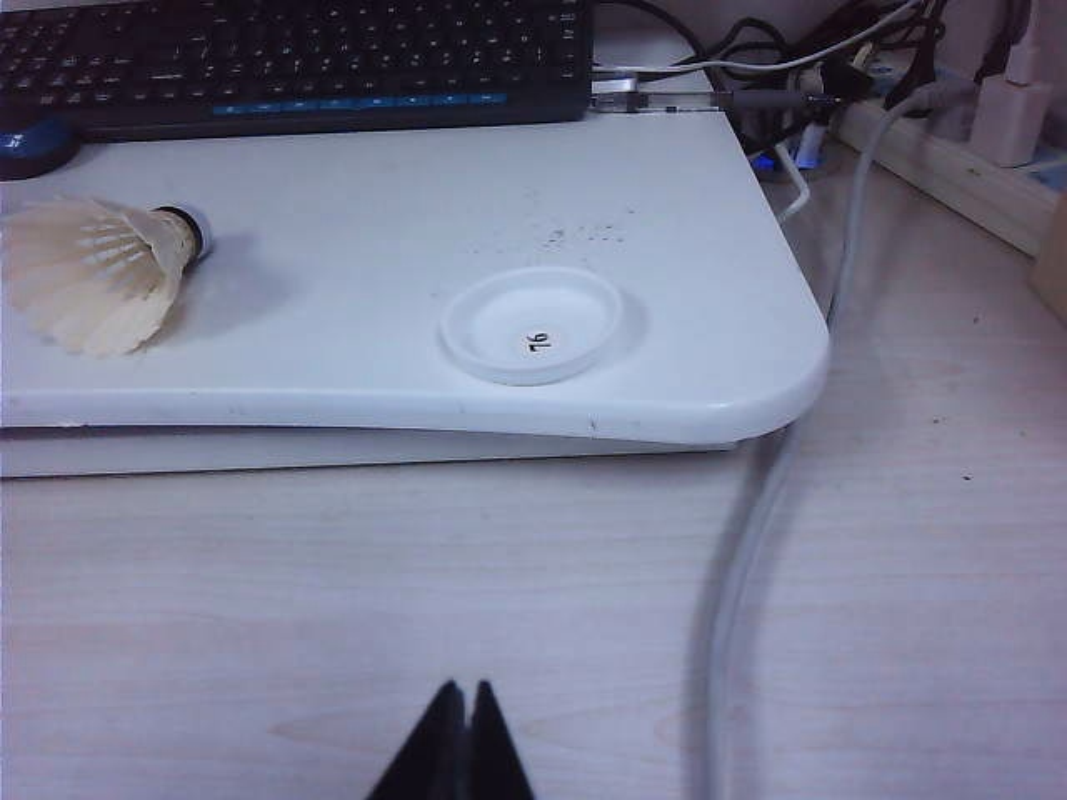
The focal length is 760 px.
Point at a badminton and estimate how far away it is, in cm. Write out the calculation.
Position in the image: (92, 269)
Edge pixels: (104, 200), (104, 355)
Span in the image = 355 − 200 = 155 px
Actual span ≈ 5.9 cm
Depth = focal length × actual span / span in the image = 760 × 5.9 / 155 = 28.9 cm
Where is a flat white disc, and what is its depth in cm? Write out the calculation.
Position in the image: (534, 325)
Edge pixels: (443, 344), (628, 308)
Span in the image = √((628 − 443)² + (344 − 308)²) = 188 px
Actual span ≈ 7.1 cm
Depth = focal length × actual span / span in the image = 760 × 7.1 / 188 = 28.7 cm
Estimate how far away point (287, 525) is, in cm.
29.0
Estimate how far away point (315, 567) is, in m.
0.274
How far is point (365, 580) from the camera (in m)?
0.268
